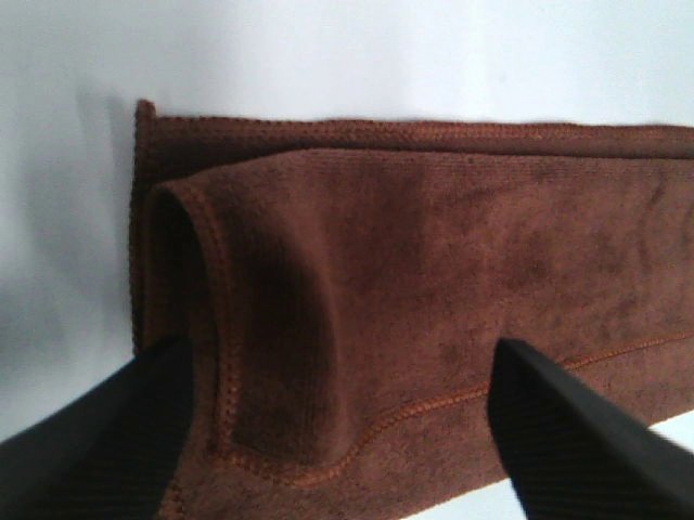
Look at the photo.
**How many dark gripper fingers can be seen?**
Two.

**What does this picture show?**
It shows a folded brown cloth on a light surface, with two dark gripper fingers in front of it.

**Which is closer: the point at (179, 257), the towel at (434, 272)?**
point at (179, 257)

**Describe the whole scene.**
A reddish-brown cloth with stitched edges lies folded on a plain, pale surface. Its top layer is bunched up a little on the left, leaving a small opening under the fold. Two dark, blurry gripper fingers reach in from the bottom of the view.

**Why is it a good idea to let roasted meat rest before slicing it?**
Resting helps the meat keep more of its juices when it is cut.

